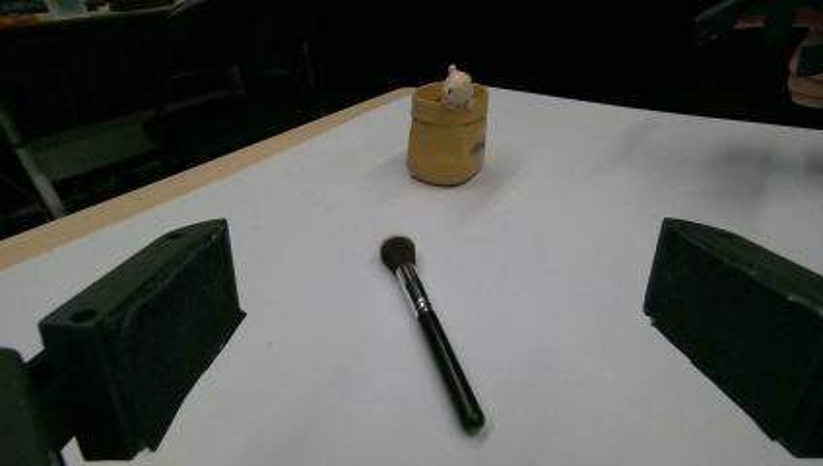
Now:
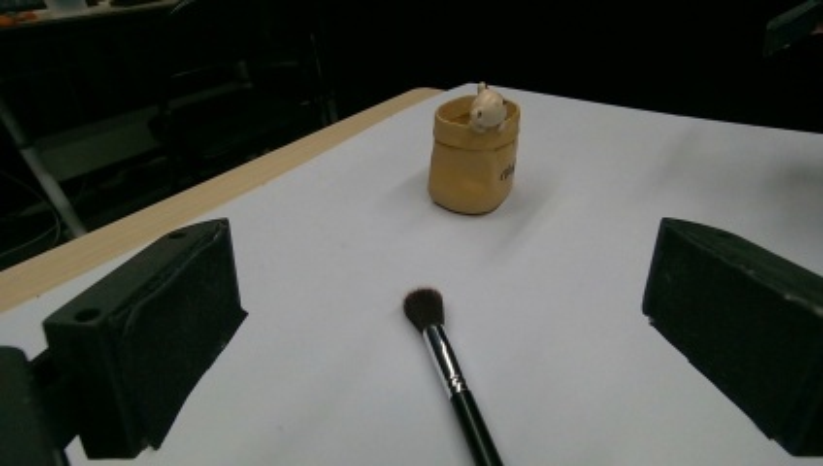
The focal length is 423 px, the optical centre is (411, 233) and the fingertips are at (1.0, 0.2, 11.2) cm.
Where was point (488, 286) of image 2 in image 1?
[457, 240]
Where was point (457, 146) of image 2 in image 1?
[431, 122]
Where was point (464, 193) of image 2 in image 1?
[439, 165]
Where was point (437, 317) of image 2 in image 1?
[409, 258]
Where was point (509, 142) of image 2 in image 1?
[478, 119]
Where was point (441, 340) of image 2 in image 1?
[412, 276]
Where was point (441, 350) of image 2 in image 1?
[412, 283]
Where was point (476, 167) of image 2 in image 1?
[448, 141]
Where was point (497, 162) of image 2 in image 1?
[468, 136]
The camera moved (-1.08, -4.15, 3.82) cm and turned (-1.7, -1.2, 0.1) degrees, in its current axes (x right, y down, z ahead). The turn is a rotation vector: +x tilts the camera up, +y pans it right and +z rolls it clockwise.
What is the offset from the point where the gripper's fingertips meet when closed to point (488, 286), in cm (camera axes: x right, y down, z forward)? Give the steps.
Match in image 1: (457, 240)
Lens distortion: small
Without the rotation = (457, 240) rotated by (1.7, 1.2, -0.1) degrees = (466, 227)
Disparity in y = 227 - 286 = -59 px
Pixels from centre = 227 - 233 = -6 px
Depth = (focal length * move down - pixels from centre * move ahead) / disparity = (423 * (-4.15) - (-6) * 3.82) / (-59) = (-1755.45 - (-22.92)) / (-59) = -1732.53 / (-59) = 29.4 cm
Right of the camera = (x - centre x) * depth / focal length = (488 - 411) * 29.4 / 423 = 5.4 cm
Down from the camera = (y - centre y) * depth / focal length = (286 - 233) * 29.4 / 423 = 3.7 cm
Offset = (right, down, depth) - fingertips = (5.4, 3.7, 29.4) - (1.0, 0.2, 11.2) = (4.4, 3.5, 18.2) cm
Would closing now pinch that exact spot? no
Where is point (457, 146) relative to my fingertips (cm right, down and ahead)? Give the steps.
Match in image 1: (431, 122)
Lens distortion: small
Without the rotation = (431, 122) rotated by (1.7, 1.2, -0.1) degrees = (440, 108)
Disparity in y = 108 - 146 = -38 px
Pixels from centre = 108 - 233 = -125 px
Depth = (focal length * move down - pixels from centre * move ahead) / disparity = (423 * (-4.15) - (-125) * 3.82) / (-38) = (-1755.45 - (-477.5)) / (-38) = -1277.95 / (-38) = 33.6 cm
Right of the camera = (x - centre x) * depth / focal length = (457 - 411) * 33.6 / 423 = 3.7 cm
Down from the camera = (y - centre y) * depth / focal length = (146 - 233) * 33.6 / 423 = -6.9 cm
Offset = (right, down, depth) - fingertips = (3.7, -6.9, 33.6) - (1.0, 0.2, 11.2) = (2.7, -7.1, 22.4) cm
Would closing now pinch that exact spot? no
